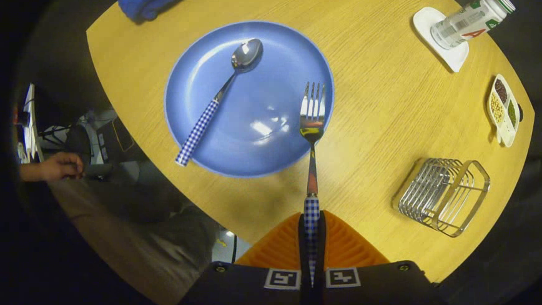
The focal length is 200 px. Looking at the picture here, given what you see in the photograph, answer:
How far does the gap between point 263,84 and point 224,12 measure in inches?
6.51

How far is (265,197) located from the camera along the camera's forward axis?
24.2cm

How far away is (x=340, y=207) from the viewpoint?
0.241 metres

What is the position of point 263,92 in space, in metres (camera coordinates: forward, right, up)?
(0.237, -0.011, 0.081)

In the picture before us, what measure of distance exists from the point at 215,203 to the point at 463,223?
31.0 cm

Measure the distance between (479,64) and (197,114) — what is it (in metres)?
0.549

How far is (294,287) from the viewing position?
61mm

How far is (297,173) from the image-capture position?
0.240 m

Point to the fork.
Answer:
[313,117]

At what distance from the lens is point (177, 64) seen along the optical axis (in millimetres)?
210

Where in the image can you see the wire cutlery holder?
(442, 194)

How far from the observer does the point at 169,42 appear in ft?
0.807

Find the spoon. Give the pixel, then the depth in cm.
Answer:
(221, 92), 22.7 cm

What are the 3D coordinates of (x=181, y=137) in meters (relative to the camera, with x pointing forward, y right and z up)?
(0.227, -0.107, 0.017)

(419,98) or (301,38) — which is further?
(419,98)

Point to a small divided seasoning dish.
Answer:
[503,109]

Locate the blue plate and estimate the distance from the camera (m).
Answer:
(278, 57), 0.231 m

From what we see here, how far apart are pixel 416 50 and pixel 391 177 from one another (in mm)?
242

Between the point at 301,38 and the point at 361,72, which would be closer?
the point at 301,38

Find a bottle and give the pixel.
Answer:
(469,21)

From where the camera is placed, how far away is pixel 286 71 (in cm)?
23.2

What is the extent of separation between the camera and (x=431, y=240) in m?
0.239
